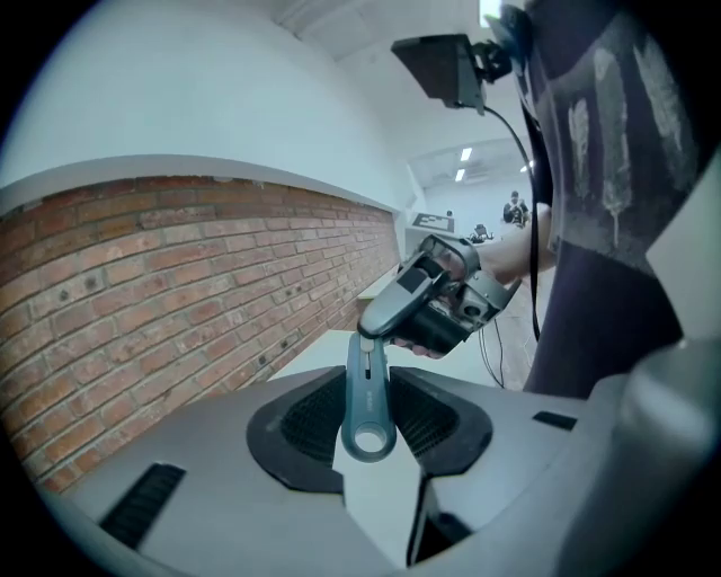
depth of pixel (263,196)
22.5 inches from the camera.
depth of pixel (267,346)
21.6 inches from the camera.
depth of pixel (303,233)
30.1 inches from the camera.
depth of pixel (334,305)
36.2 inches from the camera.
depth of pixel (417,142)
70.6 inches from the camera.
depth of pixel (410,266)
6.3 inches from the camera.
